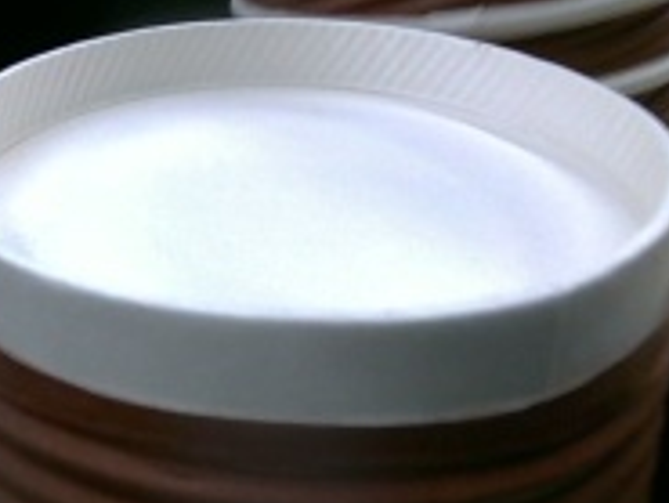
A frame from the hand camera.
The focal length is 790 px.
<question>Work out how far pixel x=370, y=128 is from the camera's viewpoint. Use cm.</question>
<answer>It's about 10.1 centimetres away.</answer>
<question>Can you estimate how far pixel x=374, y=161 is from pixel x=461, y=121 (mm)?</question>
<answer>Just about 17 millimetres.</answer>
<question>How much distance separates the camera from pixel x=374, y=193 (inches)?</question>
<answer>The depth is 3.5 inches.</answer>
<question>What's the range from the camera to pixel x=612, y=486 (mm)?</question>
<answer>Around 71 millimetres.</answer>
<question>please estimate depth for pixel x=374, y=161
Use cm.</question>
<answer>9.3 centimetres.</answer>
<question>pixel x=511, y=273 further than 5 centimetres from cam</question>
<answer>Yes.</answer>
